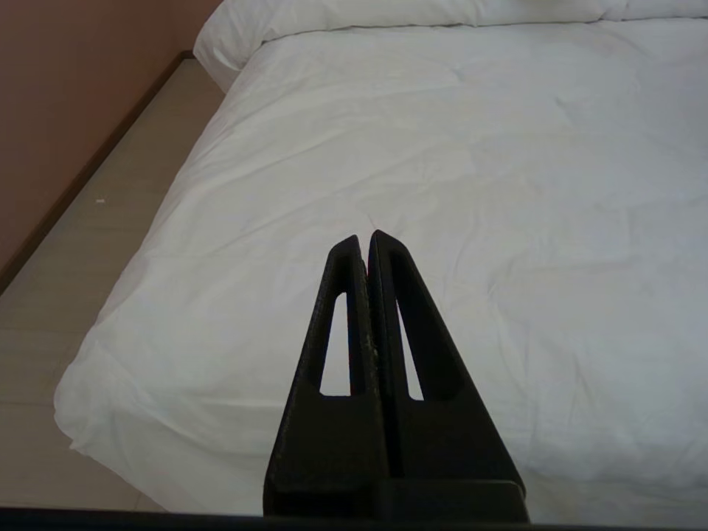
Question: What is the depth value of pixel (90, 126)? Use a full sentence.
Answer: From where the picture was taken, pixel (90, 126) is about 1615 mm away.

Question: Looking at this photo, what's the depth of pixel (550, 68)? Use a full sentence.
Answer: The camera is separated from pixel (550, 68) by 857 mm.

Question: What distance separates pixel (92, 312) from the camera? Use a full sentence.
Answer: The z-distance from the camera to pixel (92, 312) is 1140 mm.

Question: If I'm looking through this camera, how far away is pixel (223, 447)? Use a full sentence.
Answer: The camera is separated from pixel (223, 447) by 407 mm.

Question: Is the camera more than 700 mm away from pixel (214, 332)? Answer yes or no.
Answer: No.

